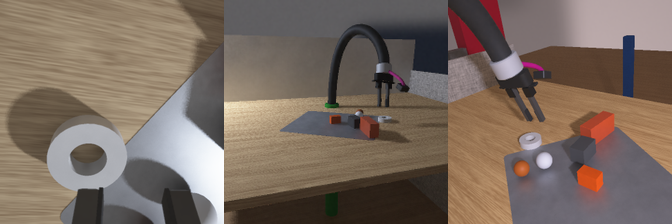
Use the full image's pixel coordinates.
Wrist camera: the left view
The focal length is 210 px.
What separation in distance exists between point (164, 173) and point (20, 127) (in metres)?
0.15

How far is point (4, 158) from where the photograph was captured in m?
0.19

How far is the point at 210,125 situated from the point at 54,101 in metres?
0.15

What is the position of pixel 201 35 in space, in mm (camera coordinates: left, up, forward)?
(-73, 63, 170)

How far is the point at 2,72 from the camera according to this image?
0.16 metres

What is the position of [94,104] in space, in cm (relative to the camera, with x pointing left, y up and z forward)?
(1.5, 0.7, 17.9)

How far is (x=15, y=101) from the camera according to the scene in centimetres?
17.0

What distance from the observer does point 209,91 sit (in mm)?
188

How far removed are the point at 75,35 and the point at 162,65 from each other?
7.5 centimetres

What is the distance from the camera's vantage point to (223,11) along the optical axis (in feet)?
0.54

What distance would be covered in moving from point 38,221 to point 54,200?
0.105 feet

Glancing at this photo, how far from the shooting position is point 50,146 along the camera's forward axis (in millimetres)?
167

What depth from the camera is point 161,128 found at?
0.20 metres

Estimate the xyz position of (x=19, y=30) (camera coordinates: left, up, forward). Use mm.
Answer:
(67, 59, 152)

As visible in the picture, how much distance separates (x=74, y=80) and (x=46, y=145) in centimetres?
6.4

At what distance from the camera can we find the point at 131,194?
220 millimetres

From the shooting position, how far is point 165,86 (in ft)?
0.59
